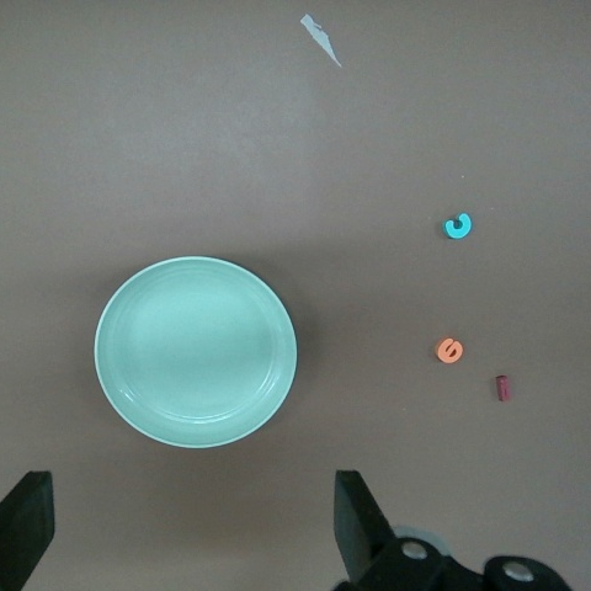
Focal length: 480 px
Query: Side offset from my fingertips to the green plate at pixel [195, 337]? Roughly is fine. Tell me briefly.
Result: It comes to 2 centimetres left.
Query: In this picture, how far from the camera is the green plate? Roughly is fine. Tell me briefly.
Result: The green plate sits about 48 centimetres away.
